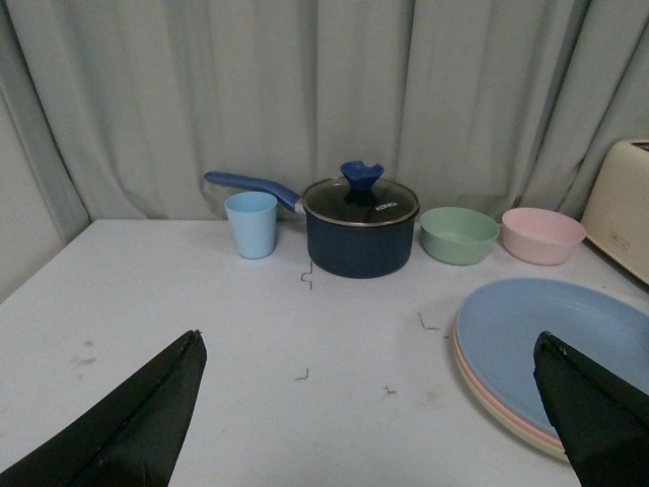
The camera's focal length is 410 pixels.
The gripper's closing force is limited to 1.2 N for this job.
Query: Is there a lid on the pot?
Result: Yes, there is.
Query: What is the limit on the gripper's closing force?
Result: The closing force is limited to 1.2 N.
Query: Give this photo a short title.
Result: Pot and pastel dishes on a white table
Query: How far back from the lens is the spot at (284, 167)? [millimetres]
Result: It's about 649 mm away.
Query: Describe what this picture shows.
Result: A white table in front of a grey curtain holds a lidded dark blue pot, a light blue cup, a green bowl, a pink bowl, a stack of plates and a beige object at the right edge, with two dark gripper fingers in the foreground.
